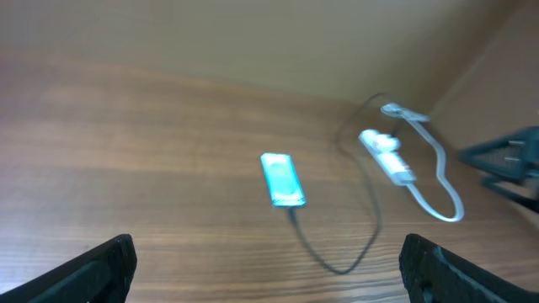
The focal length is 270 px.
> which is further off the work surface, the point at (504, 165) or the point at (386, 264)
the point at (504, 165)
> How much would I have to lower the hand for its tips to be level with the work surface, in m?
0.326 m
